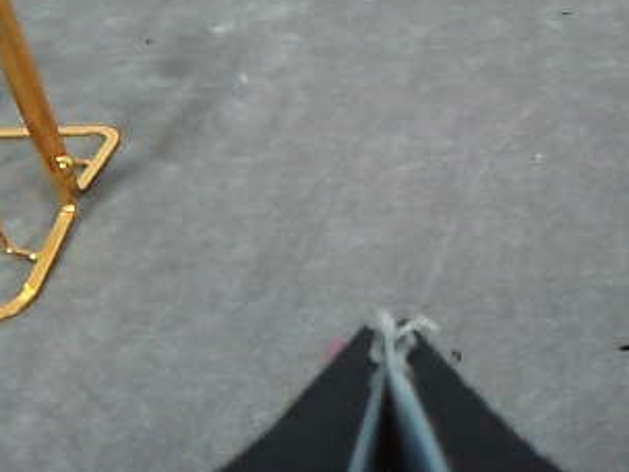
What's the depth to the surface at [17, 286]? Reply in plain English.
From the viewpoint of this photo, the surface at [17, 286] is 353 mm away.
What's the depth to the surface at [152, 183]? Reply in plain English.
From the viewpoint of this photo, the surface at [152, 183] is 396 mm away.
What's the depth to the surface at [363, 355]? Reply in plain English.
From the viewpoint of this photo, the surface at [363, 355] is 118 mm away.
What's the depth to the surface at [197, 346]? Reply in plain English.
From the viewpoint of this photo, the surface at [197, 346] is 314 mm away.
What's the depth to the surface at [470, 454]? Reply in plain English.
From the viewpoint of this photo, the surface at [470, 454] is 93 mm away.
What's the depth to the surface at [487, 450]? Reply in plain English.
From the viewpoint of this photo, the surface at [487, 450] is 94 mm away.
